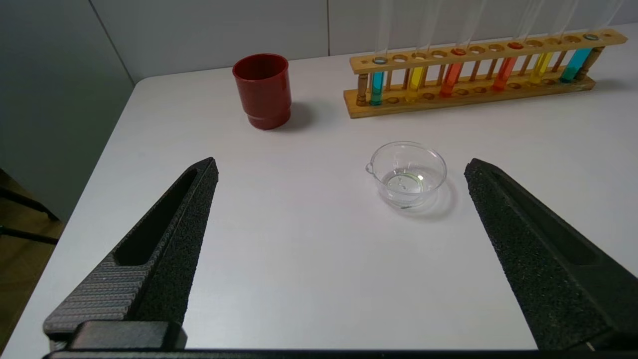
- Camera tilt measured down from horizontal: 48°
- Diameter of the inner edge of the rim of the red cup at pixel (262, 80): 8 cm
